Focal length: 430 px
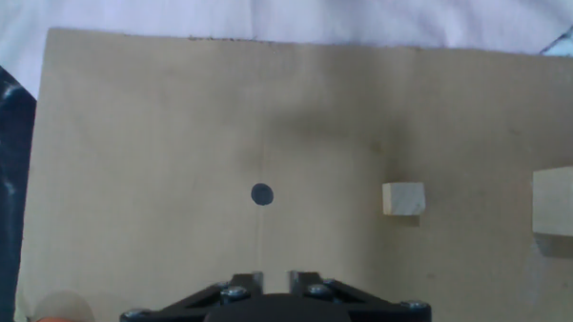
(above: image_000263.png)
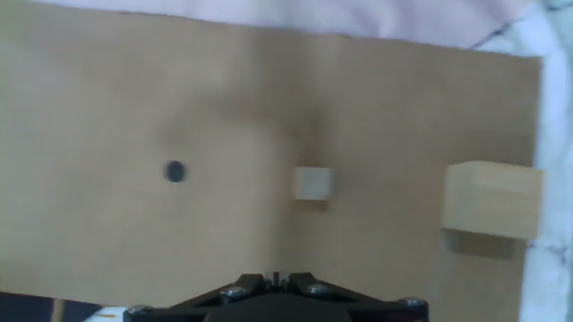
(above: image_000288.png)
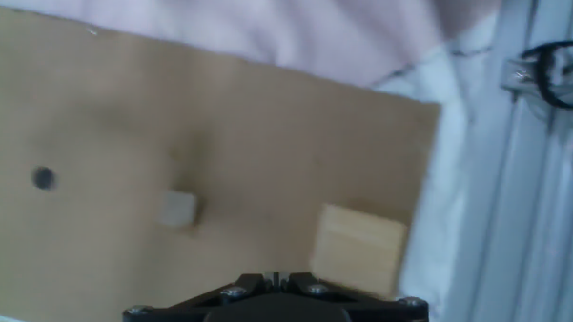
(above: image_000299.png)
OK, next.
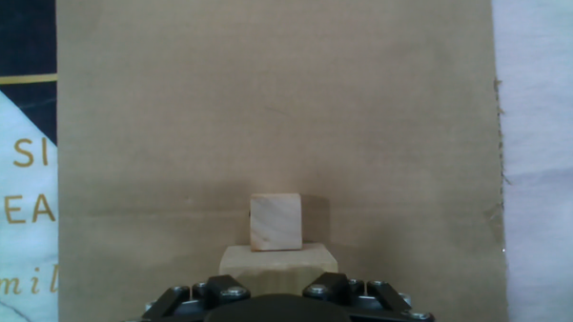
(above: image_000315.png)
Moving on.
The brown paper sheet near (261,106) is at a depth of 28 centimetres.
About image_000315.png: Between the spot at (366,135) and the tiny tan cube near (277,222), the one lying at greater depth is the spot at (366,135).
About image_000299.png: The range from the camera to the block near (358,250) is 35 centimetres.
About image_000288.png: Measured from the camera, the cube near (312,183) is 39 centimetres away.
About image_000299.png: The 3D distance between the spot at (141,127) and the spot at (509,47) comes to 37 centimetres.
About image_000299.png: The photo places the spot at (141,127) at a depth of 41 centimetres.
